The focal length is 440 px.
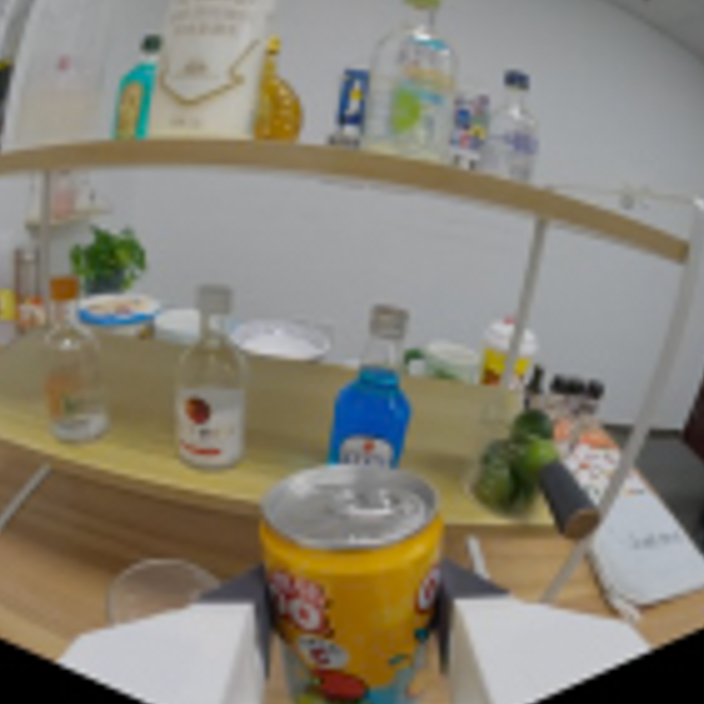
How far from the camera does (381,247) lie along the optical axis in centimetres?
196.9

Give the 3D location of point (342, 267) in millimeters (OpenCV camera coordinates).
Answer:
(-45, -394, 2002)

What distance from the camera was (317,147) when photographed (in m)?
0.15

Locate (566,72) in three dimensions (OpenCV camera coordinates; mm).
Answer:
(1091, -1404, 1648)

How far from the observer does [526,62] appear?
164.5 centimetres

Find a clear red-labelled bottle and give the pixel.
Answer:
(212, 391)

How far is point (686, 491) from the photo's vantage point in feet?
5.89

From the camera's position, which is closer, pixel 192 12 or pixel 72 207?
pixel 192 12

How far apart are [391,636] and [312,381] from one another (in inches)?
10.71

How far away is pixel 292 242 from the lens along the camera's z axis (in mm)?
1956

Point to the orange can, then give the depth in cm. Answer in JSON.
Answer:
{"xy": [352, 596], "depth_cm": 9.0}

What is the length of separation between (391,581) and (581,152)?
230.9 cm

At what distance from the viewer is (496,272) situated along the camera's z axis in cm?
201.4

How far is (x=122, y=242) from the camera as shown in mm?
1288

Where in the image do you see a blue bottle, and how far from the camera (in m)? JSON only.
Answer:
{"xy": [371, 406], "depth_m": 0.211}

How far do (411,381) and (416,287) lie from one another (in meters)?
1.70

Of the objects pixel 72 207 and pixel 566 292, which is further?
pixel 566 292

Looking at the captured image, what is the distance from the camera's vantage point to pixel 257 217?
191.3 centimetres

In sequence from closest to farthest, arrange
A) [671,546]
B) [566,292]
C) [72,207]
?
[671,546], [72,207], [566,292]

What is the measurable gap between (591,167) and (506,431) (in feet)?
7.20
